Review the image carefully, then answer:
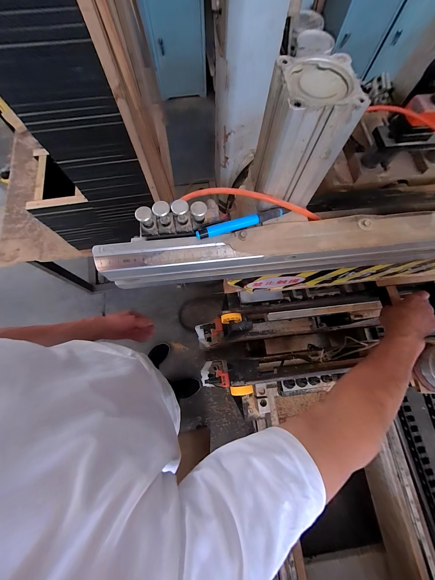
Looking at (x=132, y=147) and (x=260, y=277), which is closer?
(x=260, y=277)

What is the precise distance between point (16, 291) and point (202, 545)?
7.510ft

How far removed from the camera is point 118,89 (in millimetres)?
387

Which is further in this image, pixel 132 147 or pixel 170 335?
pixel 170 335

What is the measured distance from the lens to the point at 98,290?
144.9 centimetres

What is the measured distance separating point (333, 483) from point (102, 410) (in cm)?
25.3

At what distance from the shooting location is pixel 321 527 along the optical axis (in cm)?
94.2

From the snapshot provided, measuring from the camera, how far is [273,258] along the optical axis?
0.280 meters

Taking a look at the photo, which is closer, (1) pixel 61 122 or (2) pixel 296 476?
(2) pixel 296 476

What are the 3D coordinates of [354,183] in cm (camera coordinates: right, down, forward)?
(35.1, -27.4, 54.7)

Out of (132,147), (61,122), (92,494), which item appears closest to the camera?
(92,494)

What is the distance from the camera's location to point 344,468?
227mm

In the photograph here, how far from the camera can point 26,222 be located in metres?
0.946

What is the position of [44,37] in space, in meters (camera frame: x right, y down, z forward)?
(-0.259, -0.378, 0.319)

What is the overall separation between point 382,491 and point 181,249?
149.8 centimetres

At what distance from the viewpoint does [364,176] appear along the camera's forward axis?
53.1 centimetres

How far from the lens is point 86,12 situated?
30.5 centimetres

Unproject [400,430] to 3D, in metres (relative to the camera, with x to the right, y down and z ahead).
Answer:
(1.066, 0.817, 1.247)

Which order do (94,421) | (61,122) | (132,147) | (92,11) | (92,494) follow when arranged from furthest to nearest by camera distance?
1. (132,147)
2. (61,122)
3. (92,11)
4. (94,421)
5. (92,494)

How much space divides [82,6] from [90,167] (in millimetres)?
285

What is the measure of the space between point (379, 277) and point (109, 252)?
19.01 inches

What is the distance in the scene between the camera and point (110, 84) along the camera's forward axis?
0.379m

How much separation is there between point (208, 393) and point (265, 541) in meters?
1.280
